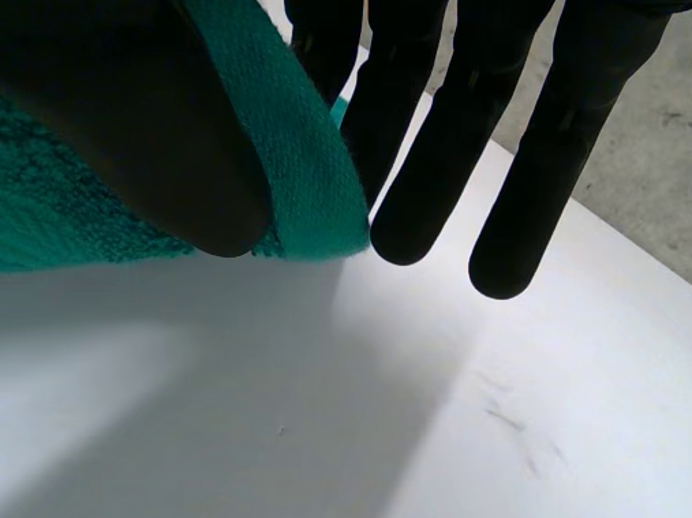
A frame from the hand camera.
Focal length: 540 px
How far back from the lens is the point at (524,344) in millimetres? approx. 256 millimeters
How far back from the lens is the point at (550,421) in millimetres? approx. 222 millimeters
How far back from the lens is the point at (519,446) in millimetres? approx. 203 millimeters
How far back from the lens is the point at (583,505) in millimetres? approx. 196 millimeters
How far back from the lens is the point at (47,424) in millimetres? approx. 130 millimeters
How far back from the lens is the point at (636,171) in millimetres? approx. 504 millimeters
